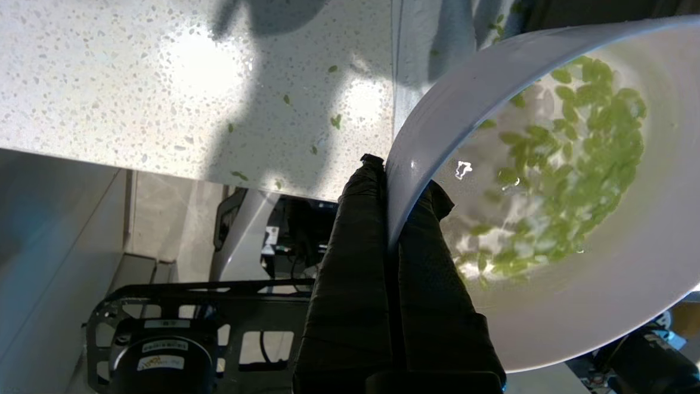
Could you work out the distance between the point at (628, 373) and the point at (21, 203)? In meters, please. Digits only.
0.890

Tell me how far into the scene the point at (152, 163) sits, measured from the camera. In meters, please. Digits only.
0.339

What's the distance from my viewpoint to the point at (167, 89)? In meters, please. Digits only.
0.313

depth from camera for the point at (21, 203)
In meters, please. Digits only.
0.494

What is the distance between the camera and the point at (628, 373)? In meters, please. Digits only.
0.575

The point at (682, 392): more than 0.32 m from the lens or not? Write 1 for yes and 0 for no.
1

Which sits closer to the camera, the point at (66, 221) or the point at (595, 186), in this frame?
point at (595, 186)

